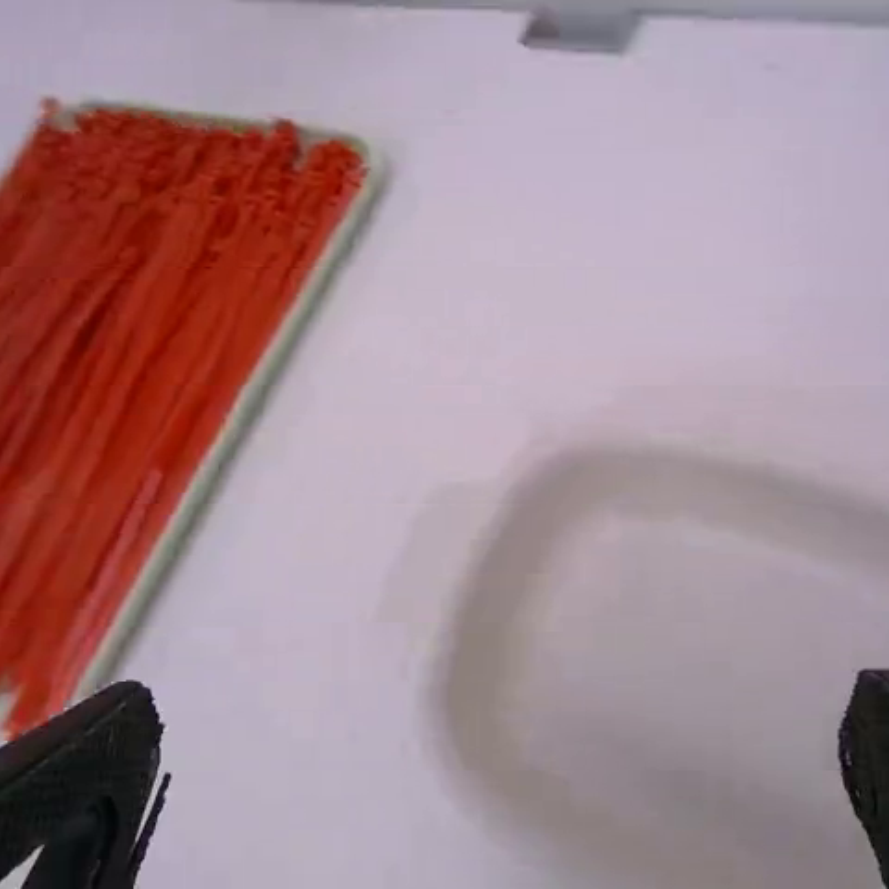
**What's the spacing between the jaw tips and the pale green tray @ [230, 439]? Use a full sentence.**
The pale green tray @ [230, 439] lies roughly 27.6 cm from the fingertips.

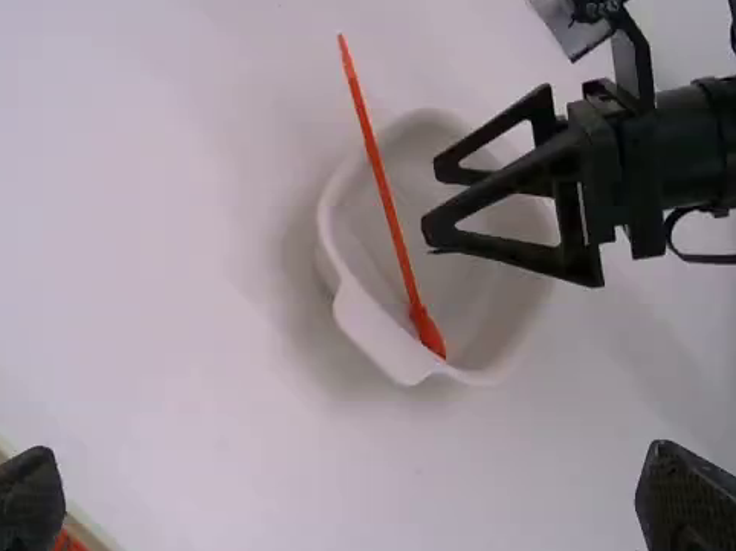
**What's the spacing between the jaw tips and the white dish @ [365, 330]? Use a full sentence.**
The white dish @ [365, 330] lies roughly 19.7 cm from the fingertips.

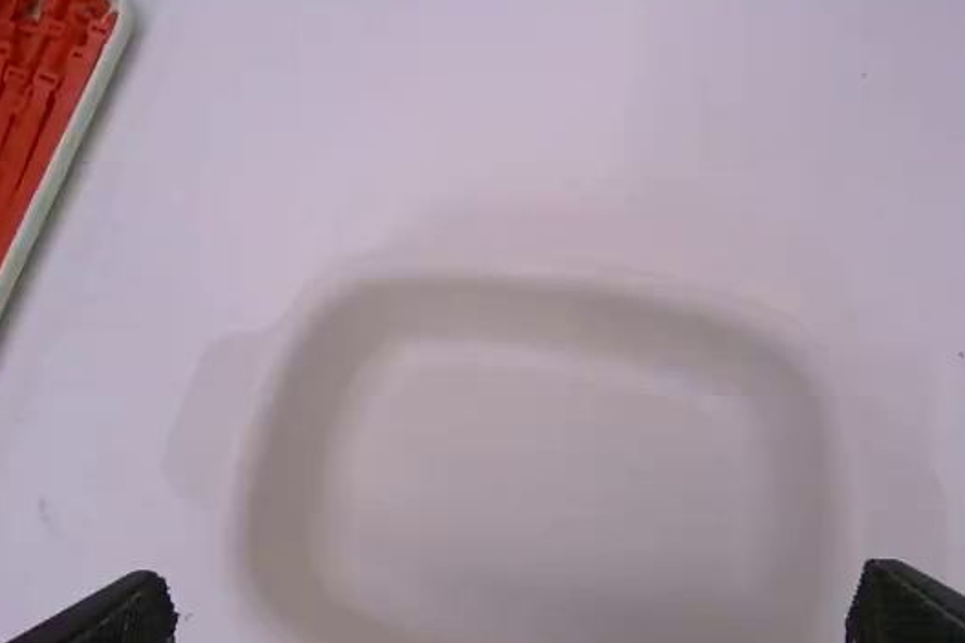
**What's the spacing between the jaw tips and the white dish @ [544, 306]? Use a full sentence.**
The white dish @ [544, 306] lies roughly 17.0 cm from the fingertips.

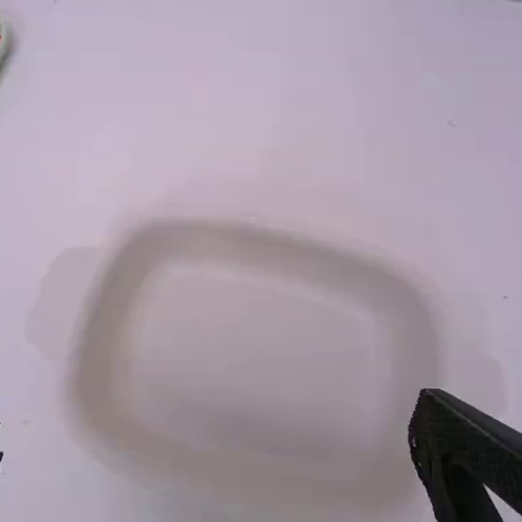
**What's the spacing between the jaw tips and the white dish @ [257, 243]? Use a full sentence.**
The white dish @ [257, 243] lies roughly 17.1 cm from the fingertips.

